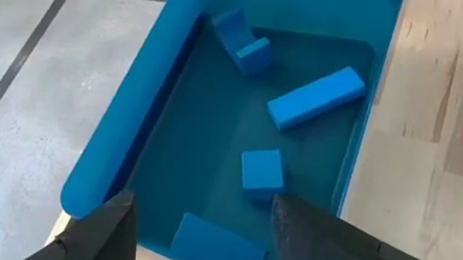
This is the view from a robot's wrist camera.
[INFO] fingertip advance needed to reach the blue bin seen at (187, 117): 25.2 cm
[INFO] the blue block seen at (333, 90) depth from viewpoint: 31.3 cm
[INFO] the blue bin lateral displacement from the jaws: left: 0.2 cm
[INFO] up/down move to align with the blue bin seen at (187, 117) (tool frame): down: 4.6 cm
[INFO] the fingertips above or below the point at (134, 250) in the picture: above
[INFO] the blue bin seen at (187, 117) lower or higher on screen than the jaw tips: higher
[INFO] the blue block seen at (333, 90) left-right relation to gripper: right
